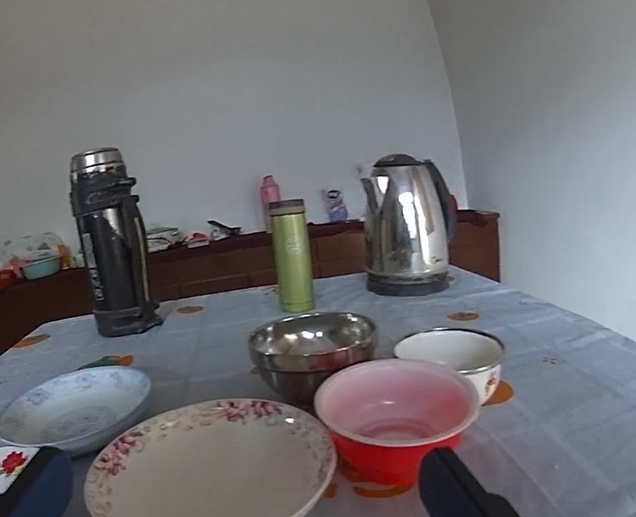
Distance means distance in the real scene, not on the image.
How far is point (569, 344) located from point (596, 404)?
15.0 centimetres

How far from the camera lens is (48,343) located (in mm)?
657

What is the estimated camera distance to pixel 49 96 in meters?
2.411

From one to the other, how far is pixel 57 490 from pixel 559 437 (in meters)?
0.337

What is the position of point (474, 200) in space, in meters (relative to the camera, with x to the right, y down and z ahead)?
(1.112, -0.434, 2.830)

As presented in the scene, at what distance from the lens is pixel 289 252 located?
2.244 ft

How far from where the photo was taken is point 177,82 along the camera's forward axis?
2554 millimetres

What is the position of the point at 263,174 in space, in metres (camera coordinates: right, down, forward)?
(-0.340, -0.553, 2.715)

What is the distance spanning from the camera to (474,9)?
7.333 feet

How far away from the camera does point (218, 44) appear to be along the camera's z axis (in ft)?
8.403

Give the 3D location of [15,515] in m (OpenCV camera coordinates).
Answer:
(-0.060, 0.051, 0.056)

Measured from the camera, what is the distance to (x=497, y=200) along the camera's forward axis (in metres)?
2.526

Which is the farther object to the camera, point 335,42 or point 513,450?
point 335,42

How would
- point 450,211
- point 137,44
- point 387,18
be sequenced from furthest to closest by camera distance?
point 387,18 → point 137,44 → point 450,211

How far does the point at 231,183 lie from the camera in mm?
2690

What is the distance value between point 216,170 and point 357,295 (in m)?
2.144

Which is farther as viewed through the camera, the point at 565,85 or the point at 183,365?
the point at 565,85

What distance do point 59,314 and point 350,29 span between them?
9.008ft

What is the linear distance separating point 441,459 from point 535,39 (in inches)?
94.82

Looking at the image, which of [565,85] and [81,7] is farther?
[81,7]

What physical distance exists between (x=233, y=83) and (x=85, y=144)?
109.2 cm

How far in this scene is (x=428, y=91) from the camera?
280.9 centimetres

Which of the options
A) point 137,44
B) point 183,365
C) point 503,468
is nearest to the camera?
point 503,468
